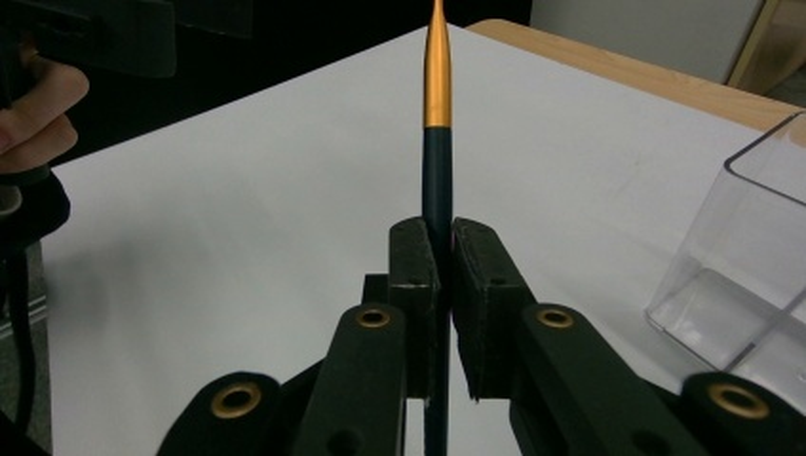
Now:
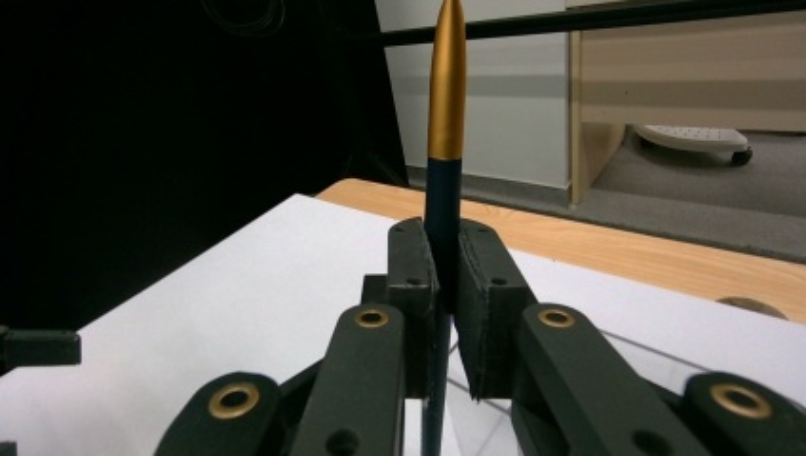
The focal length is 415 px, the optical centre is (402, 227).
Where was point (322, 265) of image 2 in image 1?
[473, 92]
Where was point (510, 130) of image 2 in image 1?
[669, 20]
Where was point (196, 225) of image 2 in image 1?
[307, 54]
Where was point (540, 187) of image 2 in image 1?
hidden
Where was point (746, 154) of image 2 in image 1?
out of view
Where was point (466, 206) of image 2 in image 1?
[646, 67]
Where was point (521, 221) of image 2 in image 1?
[719, 94]
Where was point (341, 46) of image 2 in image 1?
out of view
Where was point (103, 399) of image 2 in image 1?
[249, 167]
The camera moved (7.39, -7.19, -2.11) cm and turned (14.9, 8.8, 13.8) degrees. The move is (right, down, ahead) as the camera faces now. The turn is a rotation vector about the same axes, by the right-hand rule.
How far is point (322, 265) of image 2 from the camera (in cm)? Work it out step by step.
Same point in image 1: (473, 92)
Lens distortion: small
With the camera's turn undone = (473, 92) rotated by (-14.9, -8.8, -13.8) degrees = (387, 200)
Disparity in x = 387 - 322 = 65 px
Pixels from centre = 387 - 402 = -15 px
Depth = (focal length × move right - pixels from centre × move ahead) / disparity = (415 × 7.39 - (-15) × (-2.11)) / 65 = (3066.85 - 31.65) / 65 = 3035.2 / 65 = 46.7 cm
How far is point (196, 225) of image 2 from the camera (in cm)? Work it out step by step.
Same point in image 1: (307, 54)
Lens distortion: small
With the camera's turn undone = (307, 54) rotated by (-14.9, -8.8, -13.8) degrees = (220, 198)
Disparity in y = 198 - 225 = -27 px
Pixels from centre = 198 - 227 = -29 px
Depth = (focal length × move down - pixels from centre × move ahead) / disparity = (415 × (-7.19) - (-29) × (-2.11)) / (-27) = (-2983.85 - 61.19) / (-27) = -3045.04 / (-27) = 112.8 cm
